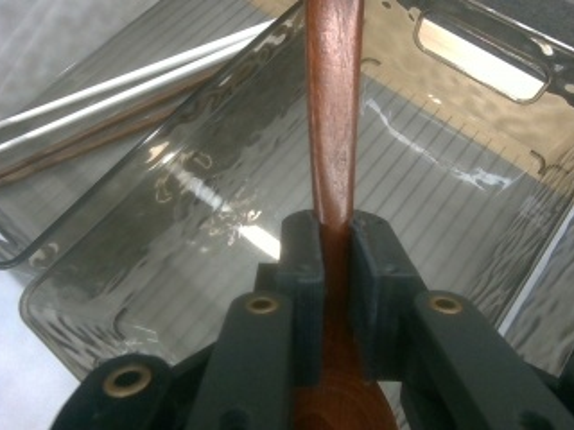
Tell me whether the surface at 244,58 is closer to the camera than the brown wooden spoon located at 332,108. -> No.
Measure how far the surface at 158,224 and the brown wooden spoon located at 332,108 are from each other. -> ~0.163 meters.
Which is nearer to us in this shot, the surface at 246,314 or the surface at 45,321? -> The surface at 246,314.
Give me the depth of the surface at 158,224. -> ~0.224 meters.
